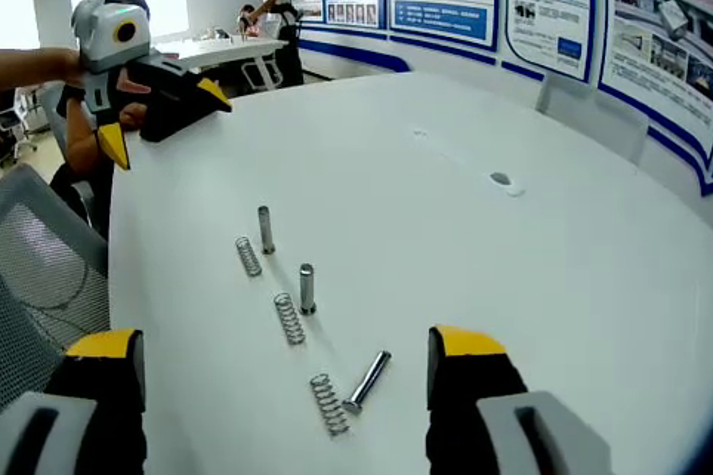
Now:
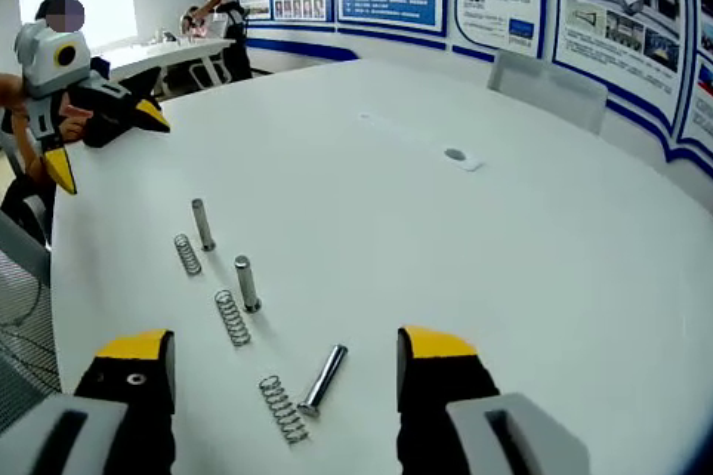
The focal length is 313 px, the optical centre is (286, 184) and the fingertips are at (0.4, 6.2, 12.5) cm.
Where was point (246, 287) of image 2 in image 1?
[305, 292]
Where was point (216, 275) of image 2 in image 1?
[275, 278]
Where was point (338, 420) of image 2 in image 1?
[377, 418]
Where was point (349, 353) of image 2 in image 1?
[392, 359]
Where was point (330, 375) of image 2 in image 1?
[374, 377]
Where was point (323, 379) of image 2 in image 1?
[367, 380]
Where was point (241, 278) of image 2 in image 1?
[303, 284]
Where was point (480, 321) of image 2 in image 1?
[511, 333]
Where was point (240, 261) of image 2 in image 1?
[305, 268]
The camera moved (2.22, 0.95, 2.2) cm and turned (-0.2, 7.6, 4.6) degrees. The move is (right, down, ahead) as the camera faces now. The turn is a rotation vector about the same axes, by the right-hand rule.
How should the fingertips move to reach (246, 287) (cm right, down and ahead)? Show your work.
In image 1: (305, 292)
Lens distortion: too large to triangulate
Depth by eye: about 23.5 cm
Right of the camera: about -3.2 cm
Down from the camera: about 8.1 cm
Offset = (right, down, depth) - fingertips = (-3.2, 8.1, 23.5) - (0.4, 6.2, 12.5) = (-3.6, 1.9, 11.0) cm
Would the fingertips close on that exact spot? no
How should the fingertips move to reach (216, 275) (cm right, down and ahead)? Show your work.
In image 1: (275, 278)
Lens distortion: too large to triangulate
Depth by eye: about 28.7 cm
Right of the camera: about -6.8 cm
Down from the camera: about 8.8 cm
Offset = (right, down, depth) - fingertips = (-6.8, 8.8, 28.7) - (0.4, 6.2, 12.5) = (-7.2, 2.6, 16.2) cm
Would the fingertips close on that exact spot? no
